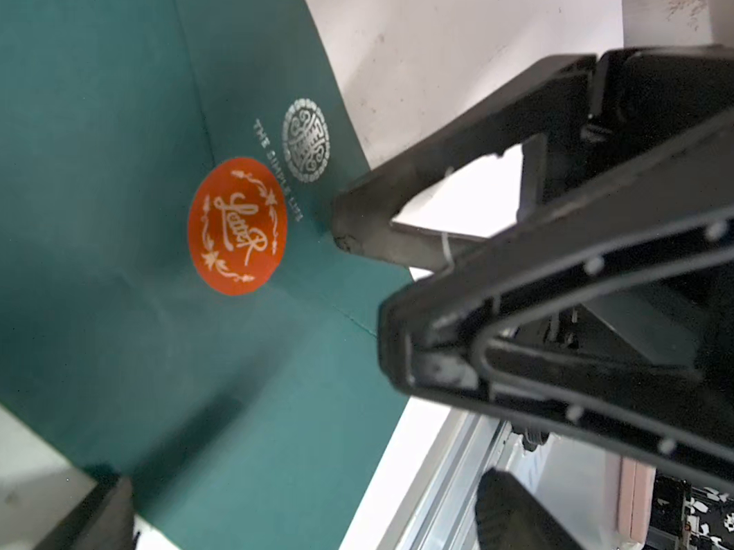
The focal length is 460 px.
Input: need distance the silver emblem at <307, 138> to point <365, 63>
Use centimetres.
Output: approximately 3.6cm
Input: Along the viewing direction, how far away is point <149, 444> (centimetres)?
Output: approximately 9.9cm
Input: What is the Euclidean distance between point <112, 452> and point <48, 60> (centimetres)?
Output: approximately 7.1cm
